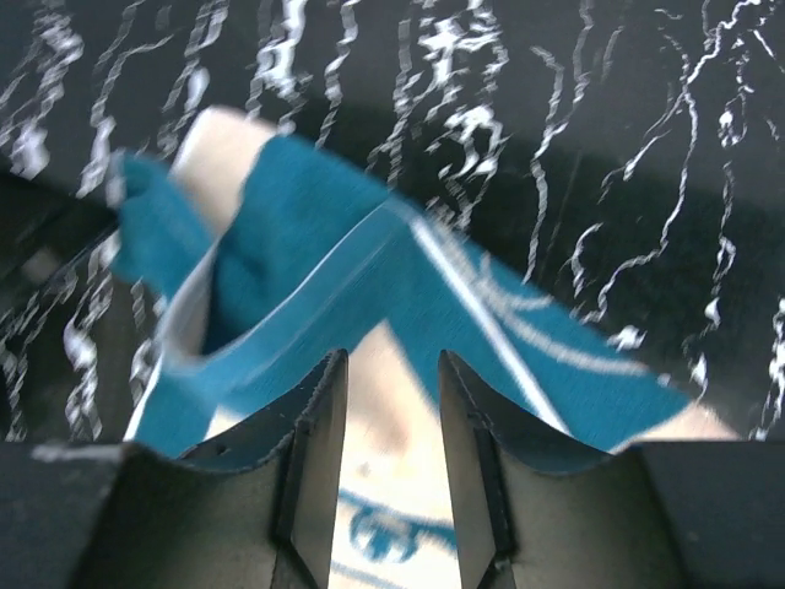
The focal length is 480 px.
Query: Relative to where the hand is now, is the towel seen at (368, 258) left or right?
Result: Left
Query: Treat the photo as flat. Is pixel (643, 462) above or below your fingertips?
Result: Below
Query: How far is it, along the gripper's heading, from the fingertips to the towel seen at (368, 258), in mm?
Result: 100 millimeters
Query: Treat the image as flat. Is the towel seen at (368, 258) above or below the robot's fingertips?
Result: Above
